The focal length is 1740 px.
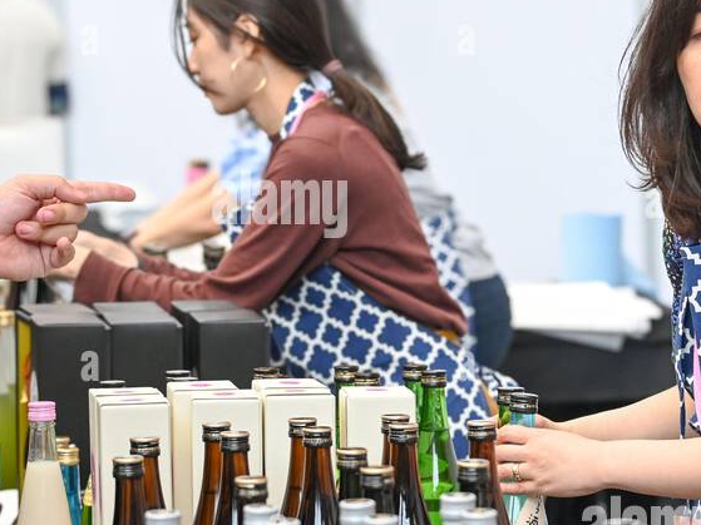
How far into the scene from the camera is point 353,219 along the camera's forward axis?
2950 millimetres

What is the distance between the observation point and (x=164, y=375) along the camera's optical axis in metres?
2.22

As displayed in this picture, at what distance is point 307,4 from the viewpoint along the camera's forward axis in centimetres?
312

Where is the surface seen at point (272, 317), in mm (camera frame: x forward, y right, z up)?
(2999, -134, -95)

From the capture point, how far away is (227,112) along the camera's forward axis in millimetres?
3259

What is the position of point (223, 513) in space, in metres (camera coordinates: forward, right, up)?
(1.75, -0.13, -0.25)

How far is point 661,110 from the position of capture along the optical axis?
6.82 feet

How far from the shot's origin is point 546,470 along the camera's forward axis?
1.76 meters

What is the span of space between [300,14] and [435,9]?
12.0 ft

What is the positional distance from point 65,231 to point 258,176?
1714 millimetres

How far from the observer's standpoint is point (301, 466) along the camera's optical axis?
178 cm

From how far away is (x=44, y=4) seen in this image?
713 cm

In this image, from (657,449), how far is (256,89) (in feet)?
4.91

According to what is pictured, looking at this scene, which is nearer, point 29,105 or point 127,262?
point 127,262

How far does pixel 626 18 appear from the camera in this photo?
684 cm

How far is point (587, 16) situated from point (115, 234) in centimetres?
282

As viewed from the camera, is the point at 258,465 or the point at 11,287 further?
the point at 11,287

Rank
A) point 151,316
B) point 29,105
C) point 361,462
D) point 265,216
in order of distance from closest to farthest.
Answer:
point 361,462
point 151,316
point 265,216
point 29,105

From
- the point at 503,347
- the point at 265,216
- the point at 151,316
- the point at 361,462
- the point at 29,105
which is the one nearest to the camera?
the point at 361,462

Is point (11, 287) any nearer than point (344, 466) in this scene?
No

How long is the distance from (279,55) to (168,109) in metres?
3.55

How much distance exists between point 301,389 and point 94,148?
15.9ft

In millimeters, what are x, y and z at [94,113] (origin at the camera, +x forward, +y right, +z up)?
(6603, -973, 568)
